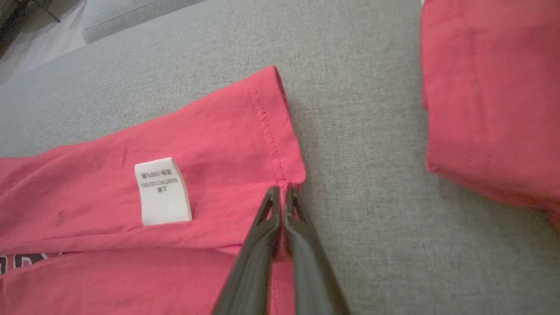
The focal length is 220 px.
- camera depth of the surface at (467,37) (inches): 3.2
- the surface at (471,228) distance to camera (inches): 3.9
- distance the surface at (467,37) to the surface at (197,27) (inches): 9.0
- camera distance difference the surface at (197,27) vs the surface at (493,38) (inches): 5.5
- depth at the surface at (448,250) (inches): 3.9
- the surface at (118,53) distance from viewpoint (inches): 9.5
